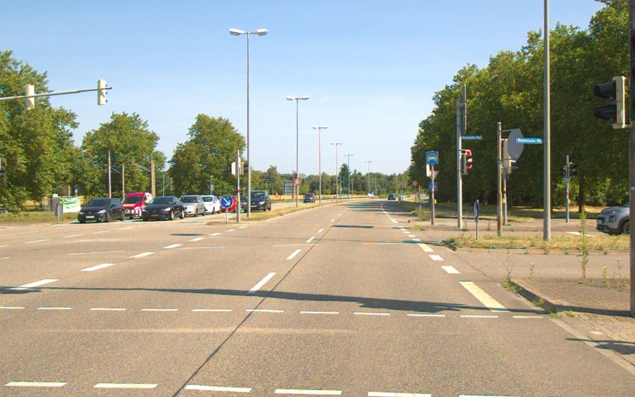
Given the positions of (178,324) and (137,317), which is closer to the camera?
(178,324)

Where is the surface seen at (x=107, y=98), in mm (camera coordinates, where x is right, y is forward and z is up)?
(-10297, 36637, 4672)

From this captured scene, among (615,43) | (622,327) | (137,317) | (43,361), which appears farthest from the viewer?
(615,43)

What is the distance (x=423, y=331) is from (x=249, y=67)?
1392 inches

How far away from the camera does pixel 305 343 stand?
25.3ft

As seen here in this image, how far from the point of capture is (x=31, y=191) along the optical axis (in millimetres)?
68832

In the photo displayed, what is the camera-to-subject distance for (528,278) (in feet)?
42.6

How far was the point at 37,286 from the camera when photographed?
40.3ft

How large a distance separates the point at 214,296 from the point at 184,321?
6.95 ft

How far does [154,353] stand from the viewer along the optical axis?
23.3ft

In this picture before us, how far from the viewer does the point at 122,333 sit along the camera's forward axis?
821 cm

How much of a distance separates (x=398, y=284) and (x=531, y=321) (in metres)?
3.99

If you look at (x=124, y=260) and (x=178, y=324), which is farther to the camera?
(x=124, y=260)

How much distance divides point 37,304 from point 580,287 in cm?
821

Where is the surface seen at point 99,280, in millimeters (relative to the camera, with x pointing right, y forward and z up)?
(-3798, 13073, -1367)

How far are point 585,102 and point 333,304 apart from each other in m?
41.7

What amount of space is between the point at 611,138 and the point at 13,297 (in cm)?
4375

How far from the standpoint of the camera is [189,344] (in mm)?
7442

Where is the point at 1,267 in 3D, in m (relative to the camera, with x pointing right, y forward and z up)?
(-6.44, 15.44, -1.34)

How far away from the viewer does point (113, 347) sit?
7462 mm

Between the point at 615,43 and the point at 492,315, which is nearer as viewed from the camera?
the point at 492,315

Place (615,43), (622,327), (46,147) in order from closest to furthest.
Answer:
(622,327)
(615,43)
(46,147)

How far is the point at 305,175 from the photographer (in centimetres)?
7150
